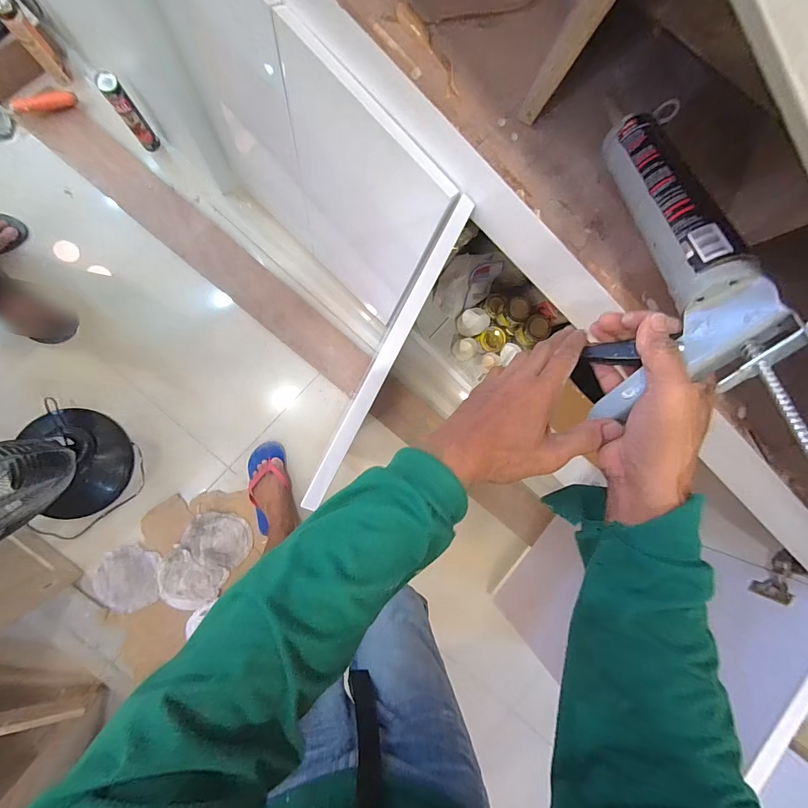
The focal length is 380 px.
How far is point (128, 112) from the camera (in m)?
0.960
